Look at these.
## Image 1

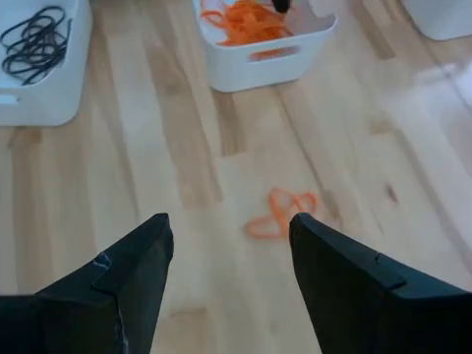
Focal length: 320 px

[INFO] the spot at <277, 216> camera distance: 13.0 in
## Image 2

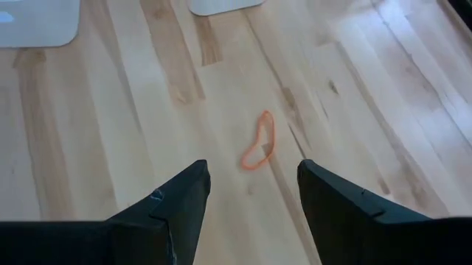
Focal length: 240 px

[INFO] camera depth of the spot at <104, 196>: 10.3 in
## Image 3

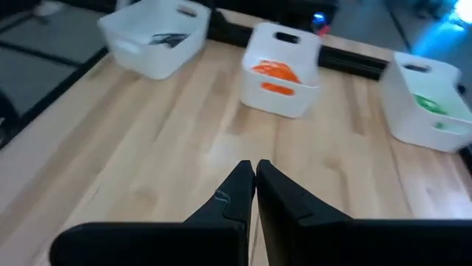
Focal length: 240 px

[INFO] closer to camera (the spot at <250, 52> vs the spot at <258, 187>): the spot at <258, 187>
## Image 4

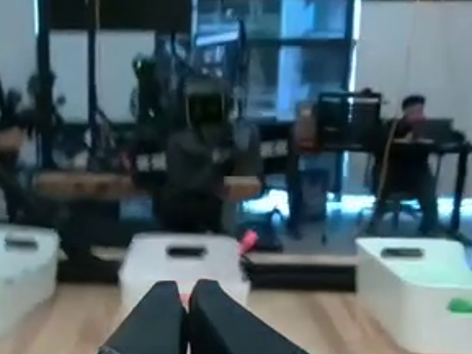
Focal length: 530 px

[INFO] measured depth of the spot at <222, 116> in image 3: 16.9 in
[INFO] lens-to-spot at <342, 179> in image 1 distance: 13.9 in
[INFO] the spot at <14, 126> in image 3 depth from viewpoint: 13.7 in
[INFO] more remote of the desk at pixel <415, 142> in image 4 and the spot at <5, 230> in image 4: the desk at pixel <415, 142> in image 4
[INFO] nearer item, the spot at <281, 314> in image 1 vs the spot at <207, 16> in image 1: the spot at <281, 314> in image 1
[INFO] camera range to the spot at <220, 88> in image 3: 18.9 in
